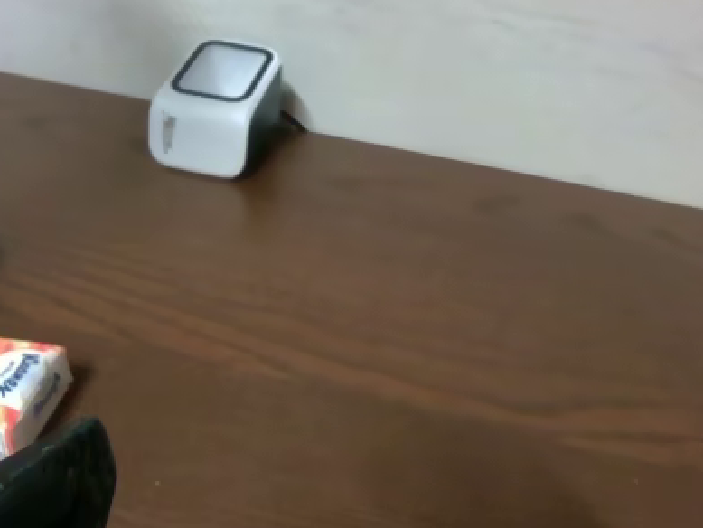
Query: Next, the distance between the pale wall at (584, 31) and the point at (458, 205).
a: 7.3 inches b: 4.5 inches
Result: a
Query: Distance between the point at (311, 425) and the scanner at (214, 109) please
a: 11.0 inches b: 5.9 inches c: 3.1 inches
Result: a
Query: depth from camera for the point at (340, 170)
a: 94.0 inches b: 44.7 inches c: 197.9 inches d: 21.2 inches
Result: d
Query: From where the camera sits, does the point at (458, 205) lie nearer than the point at (311, 425)?
a: No b: Yes
Result: a
Query: Compute the depth of the scanner at (214, 109) in camera coordinates.
a: 39.1 inches b: 18.6 inches
Result: b
Query: how much deeper in the frame is the point at (315, 40) than the point at (488, 422)
a: 9.4 inches b: 5.8 inches
Result: a
